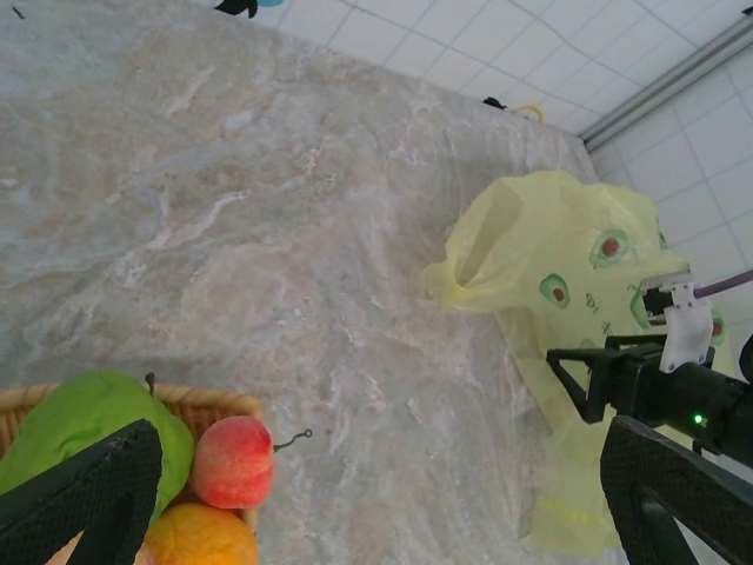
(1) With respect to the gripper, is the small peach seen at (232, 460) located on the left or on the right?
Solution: It's left for the small peach seen at (232, 460).
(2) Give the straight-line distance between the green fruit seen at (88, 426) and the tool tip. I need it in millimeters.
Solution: 141 mm away.
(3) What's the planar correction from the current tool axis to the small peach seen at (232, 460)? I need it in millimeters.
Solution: The alignment correction needed for the small peach seen at (232, 460) in the gripper's own frame is 68 mm to the left and 97 mm down.
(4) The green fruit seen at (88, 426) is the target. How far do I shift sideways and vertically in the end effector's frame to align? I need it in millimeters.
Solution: You'd move 113 mm to the left and 58 mm down.
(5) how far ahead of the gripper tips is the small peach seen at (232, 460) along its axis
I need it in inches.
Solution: 3.2 in or so.
